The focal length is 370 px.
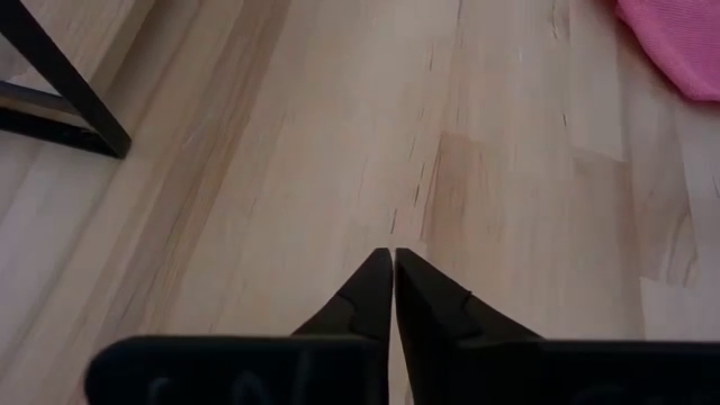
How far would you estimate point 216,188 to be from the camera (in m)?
0.18

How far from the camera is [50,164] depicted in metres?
0.17

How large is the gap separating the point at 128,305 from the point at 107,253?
2.6cm

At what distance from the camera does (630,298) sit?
217 mm

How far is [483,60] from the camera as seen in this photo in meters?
0.25

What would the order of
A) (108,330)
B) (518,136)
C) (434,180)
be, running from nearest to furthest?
(108,330) < (434,180) < (518,136)

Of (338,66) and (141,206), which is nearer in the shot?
(141,206)

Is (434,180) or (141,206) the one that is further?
(434,180)

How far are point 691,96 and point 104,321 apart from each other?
0.41m

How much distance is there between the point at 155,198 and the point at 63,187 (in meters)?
0.04

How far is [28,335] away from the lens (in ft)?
0.49

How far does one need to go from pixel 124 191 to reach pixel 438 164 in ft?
0.55

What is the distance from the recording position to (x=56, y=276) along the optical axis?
0.16 metres

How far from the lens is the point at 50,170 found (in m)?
0.17

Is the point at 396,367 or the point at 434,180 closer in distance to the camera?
the point at 396,367

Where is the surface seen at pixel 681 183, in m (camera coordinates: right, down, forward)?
(0.226, -0.017, 0.256)

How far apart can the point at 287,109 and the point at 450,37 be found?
0.428 feet

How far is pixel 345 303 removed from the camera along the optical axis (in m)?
0.07

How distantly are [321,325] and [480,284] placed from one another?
15.5 centimetres

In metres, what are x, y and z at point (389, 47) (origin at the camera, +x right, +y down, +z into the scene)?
(0.018, -0.105, 0.239)

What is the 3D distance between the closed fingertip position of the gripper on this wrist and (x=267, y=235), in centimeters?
9.3

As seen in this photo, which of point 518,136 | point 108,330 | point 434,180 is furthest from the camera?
point 518,136

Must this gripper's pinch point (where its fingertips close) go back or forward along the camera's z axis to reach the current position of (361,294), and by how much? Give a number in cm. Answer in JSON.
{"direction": "back", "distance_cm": 3.5}

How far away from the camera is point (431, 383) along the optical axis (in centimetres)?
7.1

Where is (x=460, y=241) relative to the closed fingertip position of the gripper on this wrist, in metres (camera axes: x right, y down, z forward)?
(0.045, 0.000, 0.095)

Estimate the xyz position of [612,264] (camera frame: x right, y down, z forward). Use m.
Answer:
(0.153, 0.035, 0.221)

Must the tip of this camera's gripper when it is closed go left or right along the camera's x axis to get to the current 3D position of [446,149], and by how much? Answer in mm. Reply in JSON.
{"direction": "right", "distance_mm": 41}
